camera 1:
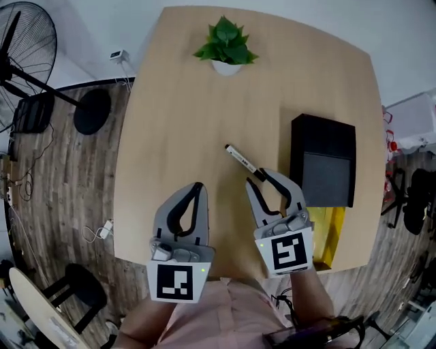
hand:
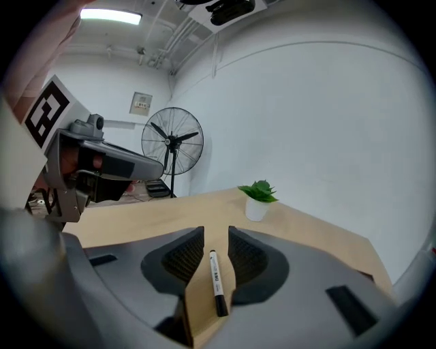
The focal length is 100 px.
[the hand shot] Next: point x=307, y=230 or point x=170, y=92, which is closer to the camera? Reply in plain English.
Of point x=307, y=230 and point x=170, y=92, the camera is closer to point x=307, y=230.

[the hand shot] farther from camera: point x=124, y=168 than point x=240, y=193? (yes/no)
no

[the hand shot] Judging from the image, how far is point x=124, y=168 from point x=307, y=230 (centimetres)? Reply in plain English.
The distance from point x=124, y=168 to point x=307, y=230 is 59.3cm.

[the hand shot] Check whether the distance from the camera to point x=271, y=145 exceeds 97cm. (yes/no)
no

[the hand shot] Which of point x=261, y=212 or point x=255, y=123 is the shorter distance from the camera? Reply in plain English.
Of point x=261, y=212 and point x=255, y=123, the camera is closer to point x=261, y=212.

